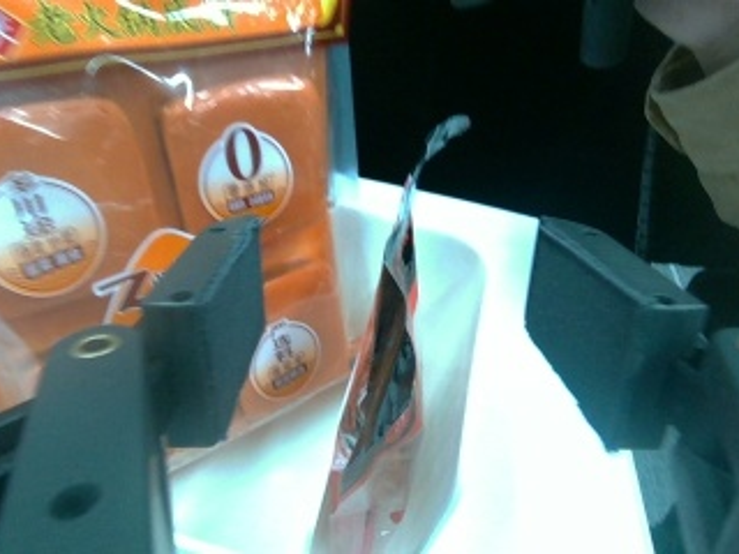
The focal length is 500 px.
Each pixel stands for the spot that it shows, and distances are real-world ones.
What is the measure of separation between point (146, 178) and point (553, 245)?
126mm

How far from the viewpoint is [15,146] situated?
137mm

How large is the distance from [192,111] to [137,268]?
55 millimetres

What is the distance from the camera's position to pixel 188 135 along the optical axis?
0.538 feet

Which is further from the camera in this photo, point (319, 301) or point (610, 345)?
point (319, 301)

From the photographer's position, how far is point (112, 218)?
157mm

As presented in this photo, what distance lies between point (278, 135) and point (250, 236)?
0.291 ft

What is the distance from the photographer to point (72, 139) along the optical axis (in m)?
0.145

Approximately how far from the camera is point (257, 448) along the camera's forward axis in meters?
0.231

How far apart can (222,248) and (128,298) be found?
0.088m

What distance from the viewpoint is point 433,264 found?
0.235m

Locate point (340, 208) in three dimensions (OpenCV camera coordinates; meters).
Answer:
(-0.013, -0.031, 0.230)

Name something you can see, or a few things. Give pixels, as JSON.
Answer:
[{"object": "small red-and-black snack packet", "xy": [384, 382]}]

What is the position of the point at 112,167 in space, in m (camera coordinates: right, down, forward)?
(-0.079, -0.034, 0.153)

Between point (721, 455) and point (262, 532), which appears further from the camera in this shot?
point (262, 532)

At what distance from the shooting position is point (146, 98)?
15.4cm

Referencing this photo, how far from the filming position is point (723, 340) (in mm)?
73

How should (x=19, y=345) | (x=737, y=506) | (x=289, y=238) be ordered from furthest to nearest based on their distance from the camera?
1. (x=289, y=238)
2. (x=19, y=345)
3. (x=737, y=506)
